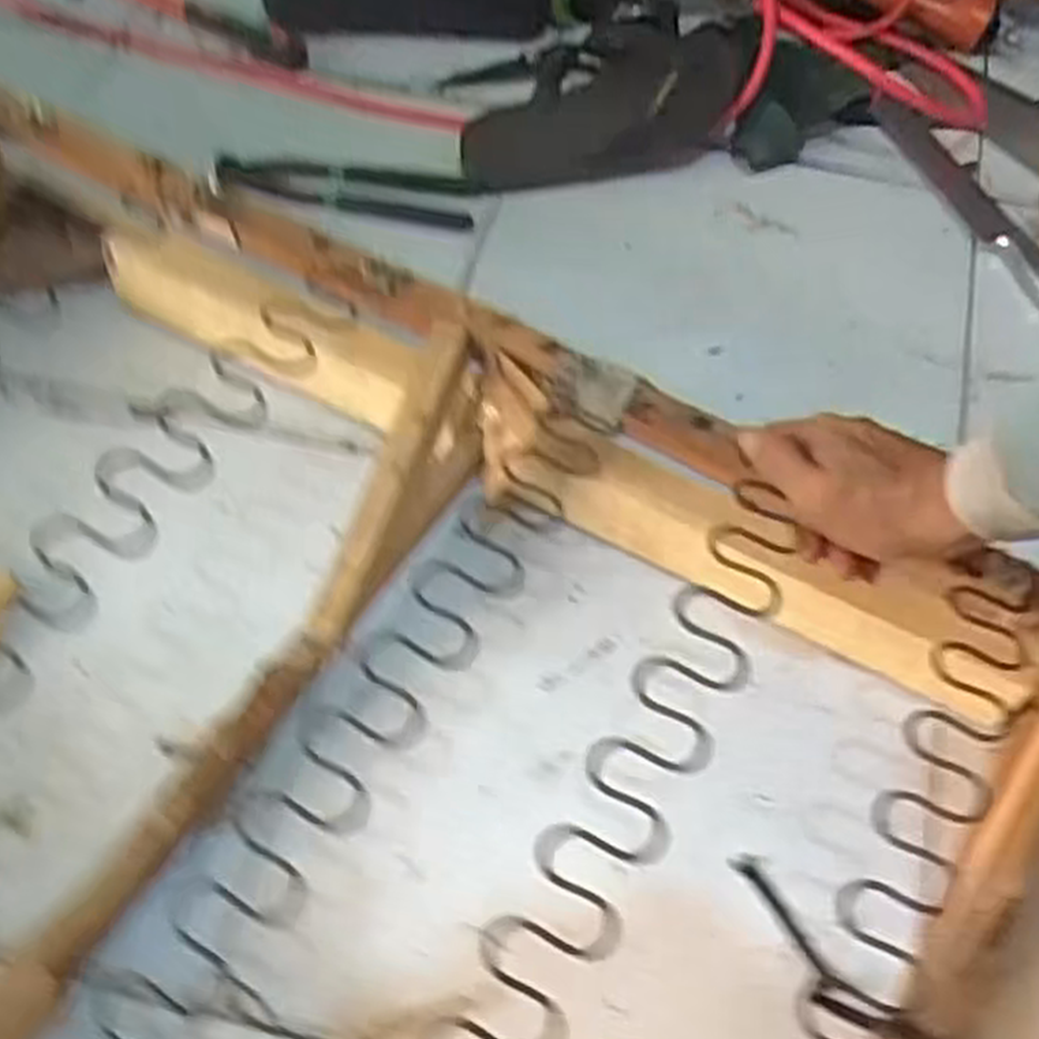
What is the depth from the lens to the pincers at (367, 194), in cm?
89.7
